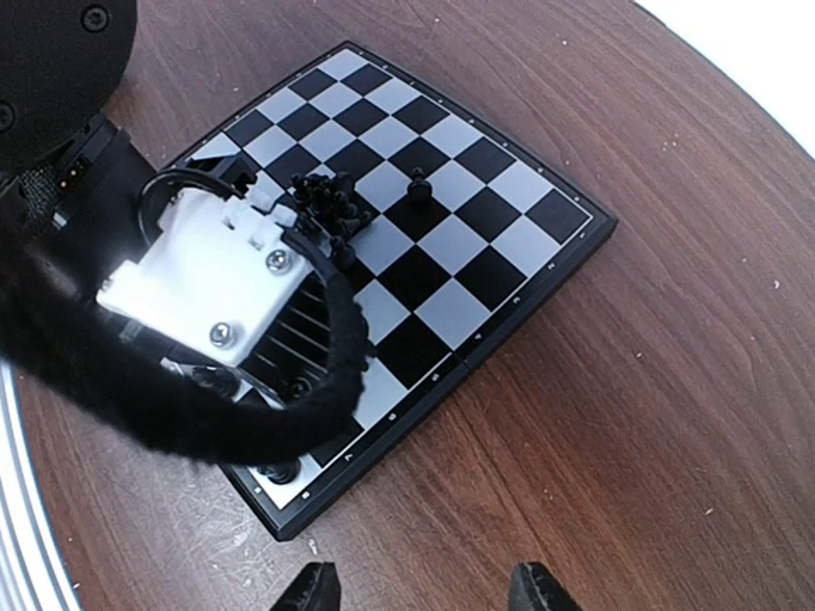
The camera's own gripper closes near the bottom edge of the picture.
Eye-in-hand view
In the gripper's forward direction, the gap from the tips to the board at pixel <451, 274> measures 20.6 cm.
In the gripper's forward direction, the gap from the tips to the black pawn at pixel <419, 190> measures 23.8 cm.
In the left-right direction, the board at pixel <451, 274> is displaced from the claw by 1.9 cm to the right.
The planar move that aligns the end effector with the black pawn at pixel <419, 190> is 0.0 cm to the left and 5.3 cm up.
